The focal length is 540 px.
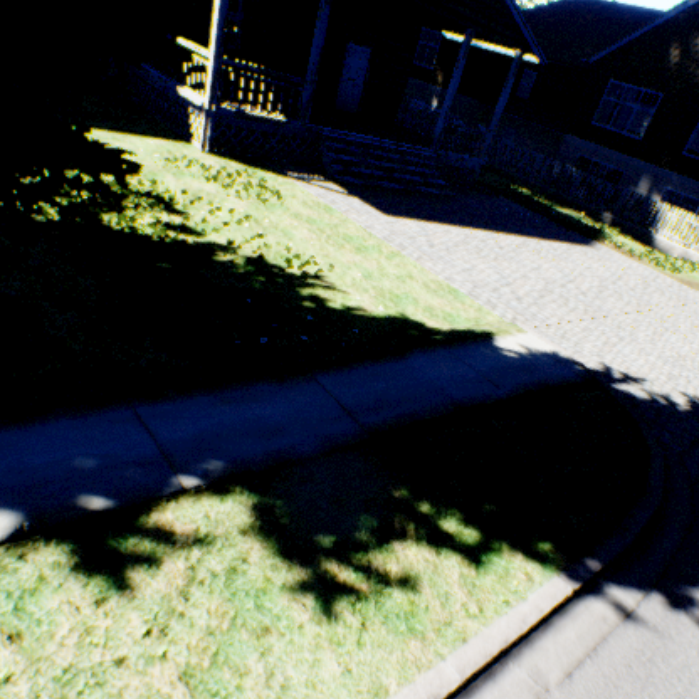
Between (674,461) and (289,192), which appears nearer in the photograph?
(674,461)

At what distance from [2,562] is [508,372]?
5.62 metres

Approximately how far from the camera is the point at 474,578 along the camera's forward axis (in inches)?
150

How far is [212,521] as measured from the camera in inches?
148

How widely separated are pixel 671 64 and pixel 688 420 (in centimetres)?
2379

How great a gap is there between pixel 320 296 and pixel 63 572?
17.1ft

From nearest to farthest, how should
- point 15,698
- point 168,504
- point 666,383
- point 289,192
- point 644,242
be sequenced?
point 15,698 → point 168,504 → point 666,383 → point 289,192 → point 644,242

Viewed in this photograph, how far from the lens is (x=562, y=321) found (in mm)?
9541

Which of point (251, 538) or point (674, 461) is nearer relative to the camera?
point (251, 538)

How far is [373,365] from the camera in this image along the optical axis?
6.24 m

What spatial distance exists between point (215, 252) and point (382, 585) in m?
5.97

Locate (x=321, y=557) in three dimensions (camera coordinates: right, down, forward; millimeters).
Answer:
(-180, 1441, 3685)

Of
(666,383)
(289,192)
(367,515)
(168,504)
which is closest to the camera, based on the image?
(168,504)

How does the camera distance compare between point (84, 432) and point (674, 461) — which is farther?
point (674, 461)

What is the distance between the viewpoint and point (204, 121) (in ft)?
43.0

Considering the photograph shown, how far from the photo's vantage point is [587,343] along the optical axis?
882 cm

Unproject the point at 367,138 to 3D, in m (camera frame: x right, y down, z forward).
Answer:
(0.57, -5.95, 15.59)

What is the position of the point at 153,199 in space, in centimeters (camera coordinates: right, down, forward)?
(-326, -252, 961)

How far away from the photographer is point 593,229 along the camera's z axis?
1959 cm

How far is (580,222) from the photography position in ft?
66.3

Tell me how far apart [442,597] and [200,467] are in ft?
6.67

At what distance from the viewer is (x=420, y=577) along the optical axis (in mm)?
3714

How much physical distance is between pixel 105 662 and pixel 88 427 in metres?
1.93
